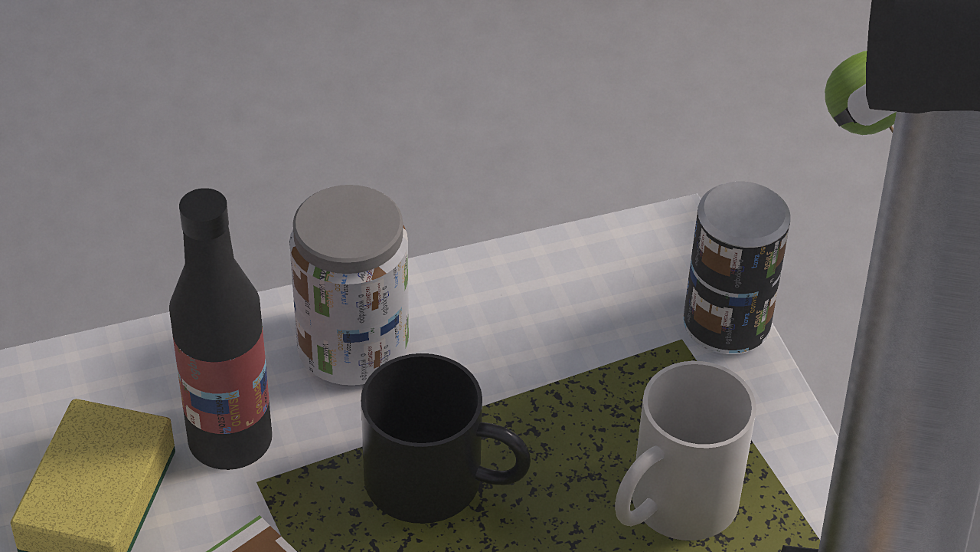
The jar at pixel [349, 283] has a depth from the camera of 4.5ft.
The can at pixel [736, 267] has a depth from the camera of 4.6ft.
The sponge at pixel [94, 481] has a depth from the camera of 4.4ft.
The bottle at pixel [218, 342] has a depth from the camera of 4.3ft.
